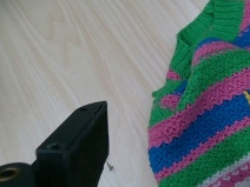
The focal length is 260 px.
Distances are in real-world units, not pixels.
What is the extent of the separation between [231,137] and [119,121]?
3.72 inches

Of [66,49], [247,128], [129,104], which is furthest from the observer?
[66,49]

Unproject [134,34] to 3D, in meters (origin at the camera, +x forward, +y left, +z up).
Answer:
(0.240, -0.009, 0.055)

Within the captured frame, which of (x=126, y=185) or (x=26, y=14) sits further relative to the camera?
(x=26, y=14)

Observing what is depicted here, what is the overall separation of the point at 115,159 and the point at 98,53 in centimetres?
10.1

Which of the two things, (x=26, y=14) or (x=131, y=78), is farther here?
(x=26, y=14)

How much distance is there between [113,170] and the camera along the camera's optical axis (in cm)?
20.3

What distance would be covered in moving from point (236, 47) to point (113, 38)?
0.116 metres

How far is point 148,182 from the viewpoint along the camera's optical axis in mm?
189

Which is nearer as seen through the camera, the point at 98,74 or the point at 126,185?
the point at 126,185

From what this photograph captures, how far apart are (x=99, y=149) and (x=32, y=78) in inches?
7.67

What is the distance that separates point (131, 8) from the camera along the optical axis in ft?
0.827

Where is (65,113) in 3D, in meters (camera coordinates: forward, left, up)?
(0.238, 0.051, -0.018)

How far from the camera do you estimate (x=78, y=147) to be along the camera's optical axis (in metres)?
0.074

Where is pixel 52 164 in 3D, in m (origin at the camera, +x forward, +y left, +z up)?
(0.069, 0.018, -0.018)

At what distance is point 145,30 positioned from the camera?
0.779 feet

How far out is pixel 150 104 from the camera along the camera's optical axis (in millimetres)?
210

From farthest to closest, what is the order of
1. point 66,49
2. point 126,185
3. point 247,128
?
point 66,49, point 126,185, point 247,128

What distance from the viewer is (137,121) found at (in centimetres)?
20.9

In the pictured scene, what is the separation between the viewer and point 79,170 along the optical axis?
75mm

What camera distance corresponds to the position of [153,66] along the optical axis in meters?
0.221

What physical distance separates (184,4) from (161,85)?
82 millimetres

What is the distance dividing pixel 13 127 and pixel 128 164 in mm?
119
